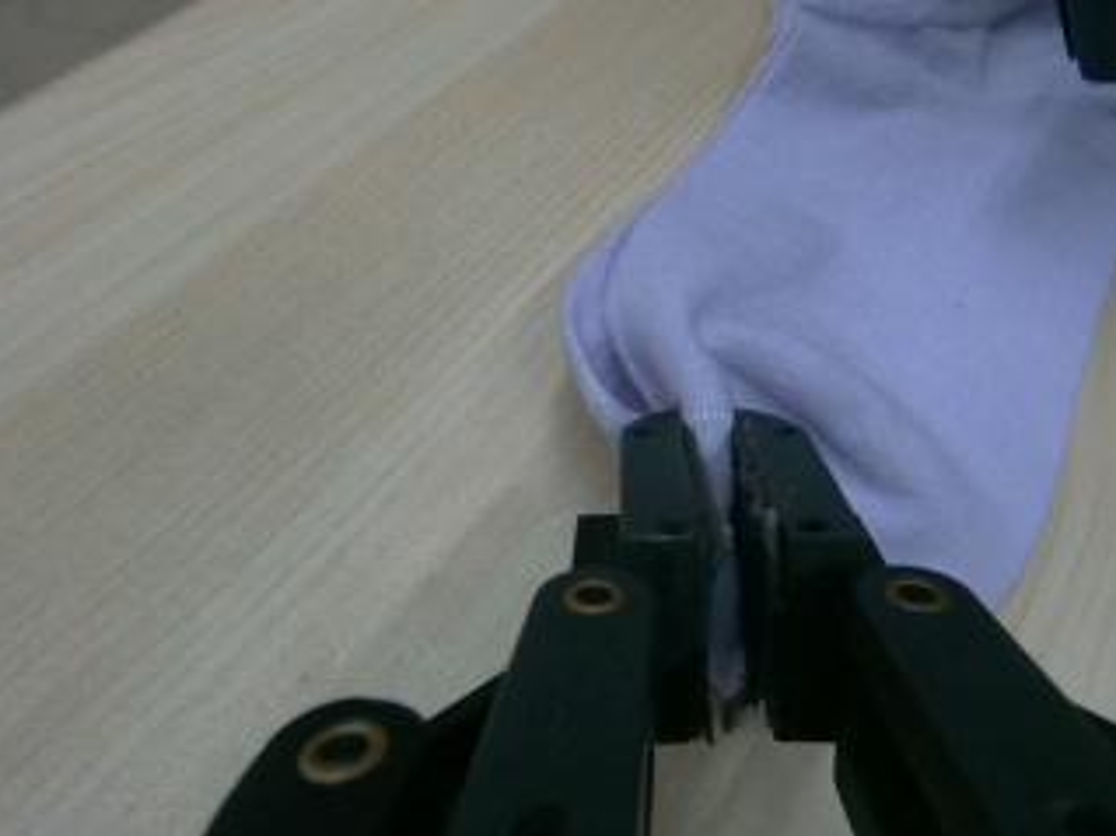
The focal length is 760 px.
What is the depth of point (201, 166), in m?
0.14
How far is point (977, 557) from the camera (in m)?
0.10
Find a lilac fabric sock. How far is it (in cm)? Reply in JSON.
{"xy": [851, 285], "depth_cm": 13.1}
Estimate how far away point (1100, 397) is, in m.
0.14
